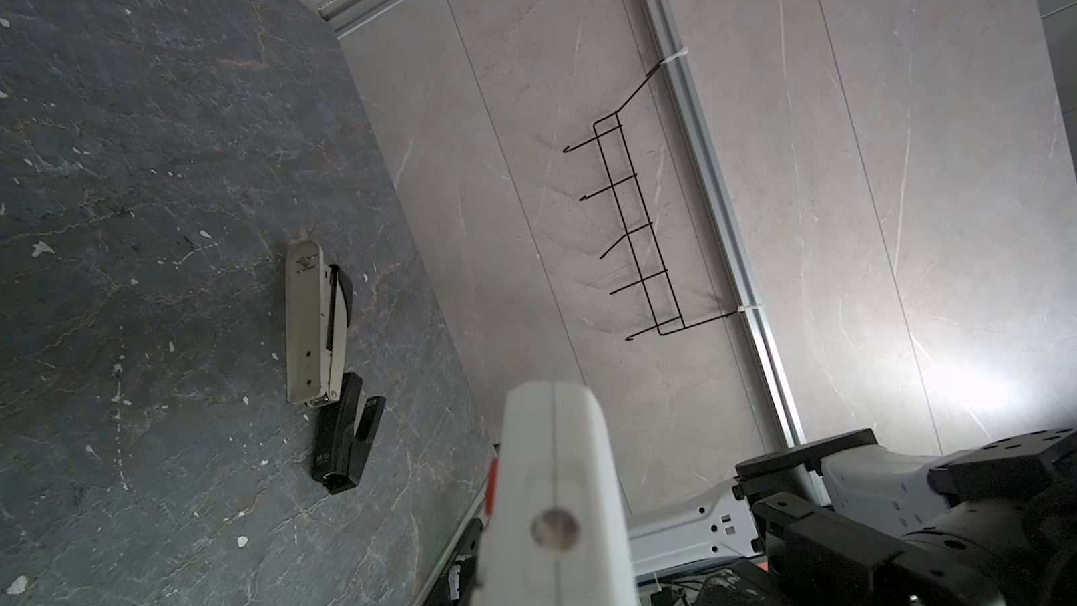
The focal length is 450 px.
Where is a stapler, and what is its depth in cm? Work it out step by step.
Pixel: (322, 386)
Opposite edges: (292, 247), (359, 479)
Size in the image = sqrt((359 - 292)**2 + (479 - 247)**2) = 241 px
Physical size ~ 22.1 cm
Depth = focal length * physical size / size in the image = 450 * 22.1 / 241 = 41.3 cm
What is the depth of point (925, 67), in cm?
63.2
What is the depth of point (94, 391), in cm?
25.9
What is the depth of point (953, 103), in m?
0.633
